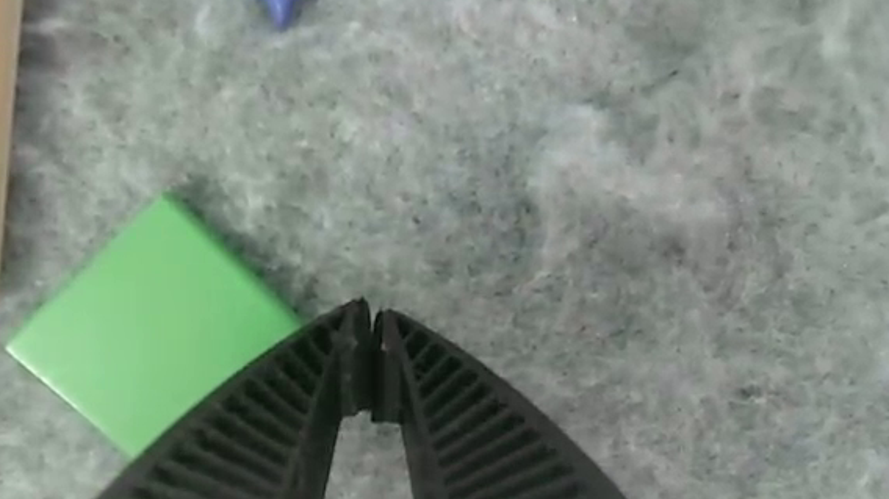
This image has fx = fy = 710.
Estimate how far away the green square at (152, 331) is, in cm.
11.0
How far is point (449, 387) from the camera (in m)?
0.10
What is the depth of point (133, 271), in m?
0.11
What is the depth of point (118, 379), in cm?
11.3
